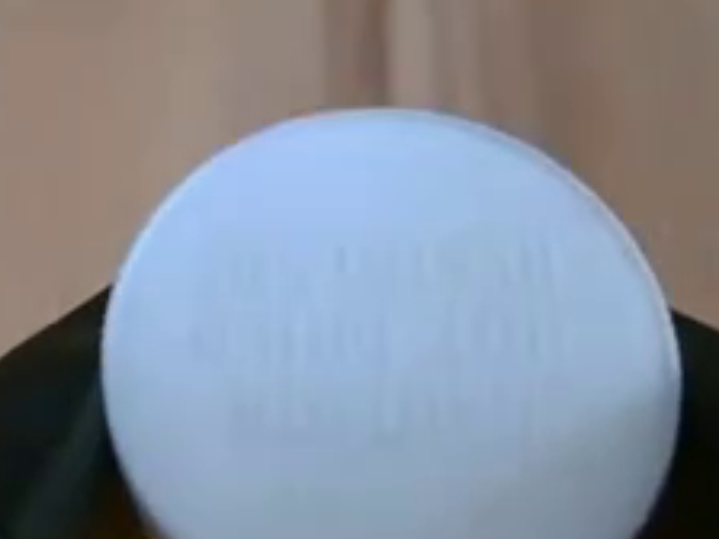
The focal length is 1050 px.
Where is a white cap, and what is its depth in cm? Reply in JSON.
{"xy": [386, 360], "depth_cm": 8.2}
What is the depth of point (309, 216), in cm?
8.8
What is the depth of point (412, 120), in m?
0.09
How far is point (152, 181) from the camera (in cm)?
20.0
